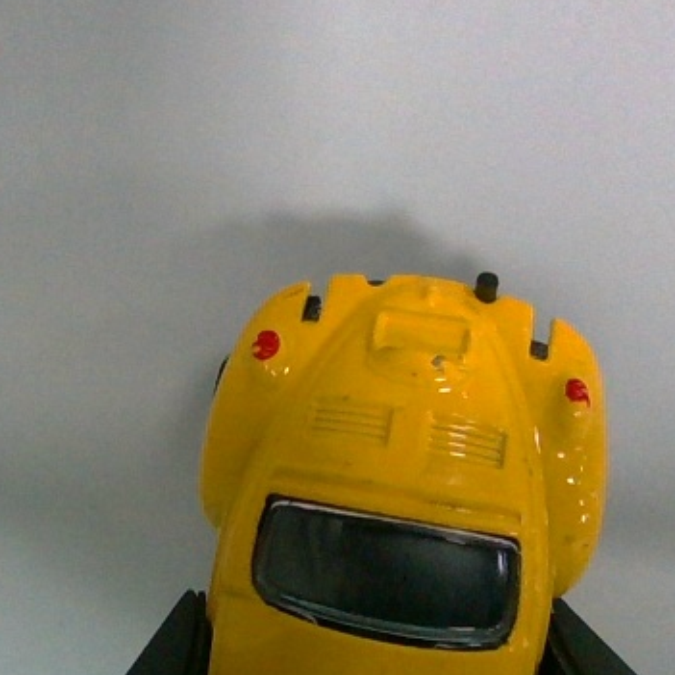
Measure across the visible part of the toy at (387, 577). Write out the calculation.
Real size ~ 4.0 cm
Edges: (212, 577), (577, 577)
Apparent size = 577 - 212 = 365 px
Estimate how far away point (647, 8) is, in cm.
8.6
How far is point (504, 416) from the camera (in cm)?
7.8
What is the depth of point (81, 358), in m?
0.122
